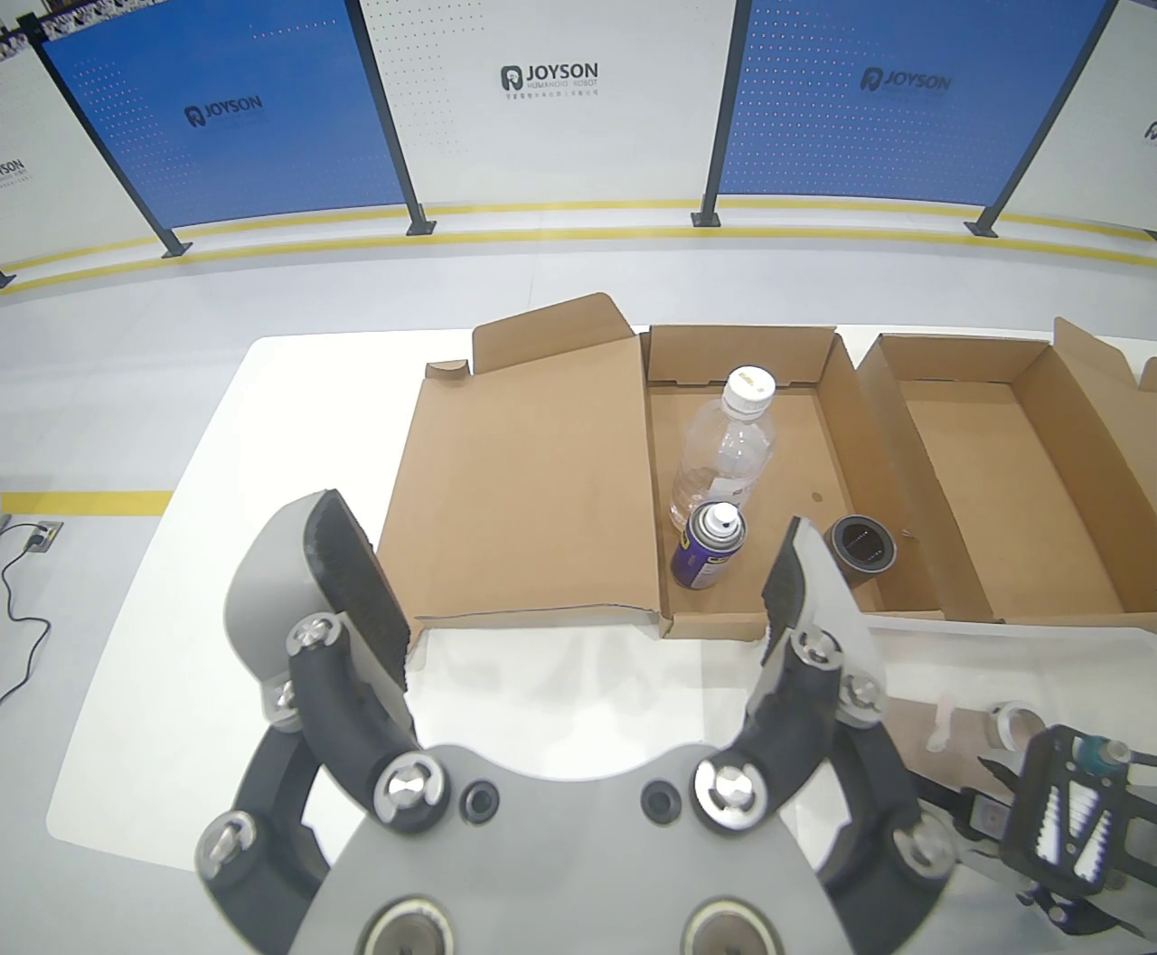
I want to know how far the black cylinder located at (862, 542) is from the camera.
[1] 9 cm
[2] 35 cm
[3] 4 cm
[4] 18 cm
2
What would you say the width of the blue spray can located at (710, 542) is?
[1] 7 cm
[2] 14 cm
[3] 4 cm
3
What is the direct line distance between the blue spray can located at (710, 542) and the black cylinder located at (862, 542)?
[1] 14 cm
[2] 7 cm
1
